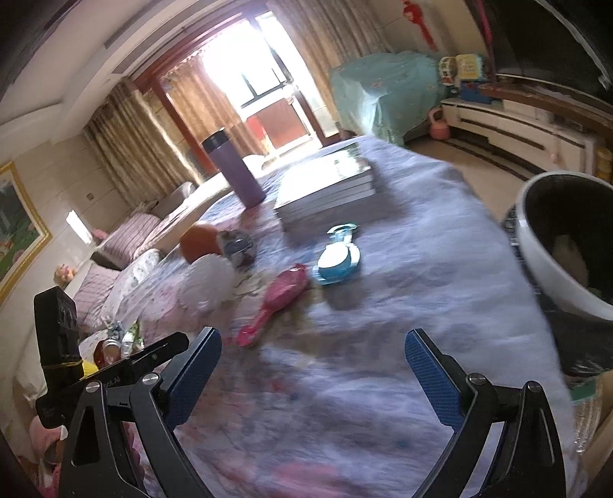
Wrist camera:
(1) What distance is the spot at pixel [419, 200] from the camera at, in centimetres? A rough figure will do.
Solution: 25 centimetres.
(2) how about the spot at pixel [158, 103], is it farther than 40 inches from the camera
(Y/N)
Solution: Y.
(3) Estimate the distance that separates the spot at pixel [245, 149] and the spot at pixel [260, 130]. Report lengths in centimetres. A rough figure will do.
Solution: 38 centimetres.
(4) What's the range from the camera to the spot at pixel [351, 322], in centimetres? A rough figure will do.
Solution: 18 centimetres.
